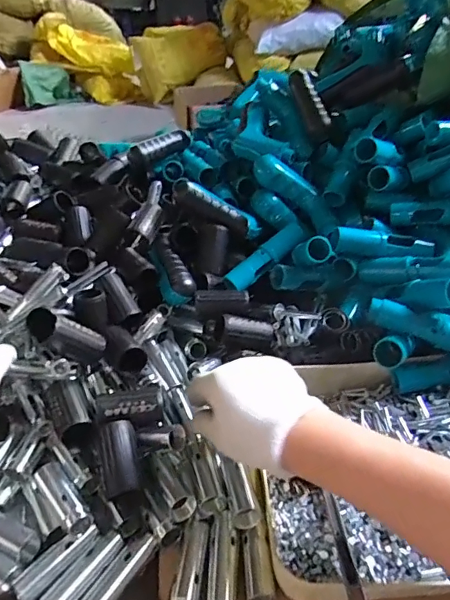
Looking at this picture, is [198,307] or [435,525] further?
[198,307]

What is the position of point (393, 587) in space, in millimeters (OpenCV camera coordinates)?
(121, 206, 343)

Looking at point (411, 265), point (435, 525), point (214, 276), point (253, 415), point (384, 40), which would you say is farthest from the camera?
point (384, 40)

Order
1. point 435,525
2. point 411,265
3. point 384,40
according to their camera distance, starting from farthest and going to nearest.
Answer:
point 384,40 → point 411,265 → point 435,525

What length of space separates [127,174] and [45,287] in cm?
26.0

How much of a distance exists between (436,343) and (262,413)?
229mm

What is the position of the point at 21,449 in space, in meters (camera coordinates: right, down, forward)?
(-0.188, 0.138, 0.454)

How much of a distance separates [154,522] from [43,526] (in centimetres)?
9.6

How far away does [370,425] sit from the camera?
463 millimetres

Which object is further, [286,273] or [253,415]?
[286,273]

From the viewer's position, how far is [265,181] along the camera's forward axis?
0.621 metres

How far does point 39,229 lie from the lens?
64.9 centimetres

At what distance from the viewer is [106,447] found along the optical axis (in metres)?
0.425

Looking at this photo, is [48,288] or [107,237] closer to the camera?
[48,288]

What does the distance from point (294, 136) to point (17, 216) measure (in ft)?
1.319

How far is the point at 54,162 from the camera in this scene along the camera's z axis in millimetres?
761

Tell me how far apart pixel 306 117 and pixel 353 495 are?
1.704ft

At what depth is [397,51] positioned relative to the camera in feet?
2.235

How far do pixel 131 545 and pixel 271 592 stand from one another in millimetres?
118

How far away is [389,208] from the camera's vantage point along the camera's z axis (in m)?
0.591

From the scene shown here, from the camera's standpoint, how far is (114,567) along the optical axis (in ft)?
1.265

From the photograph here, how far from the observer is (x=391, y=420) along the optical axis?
0.460 metres

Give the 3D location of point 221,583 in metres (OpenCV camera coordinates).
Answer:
(-0.002, 0.214, 0.367)
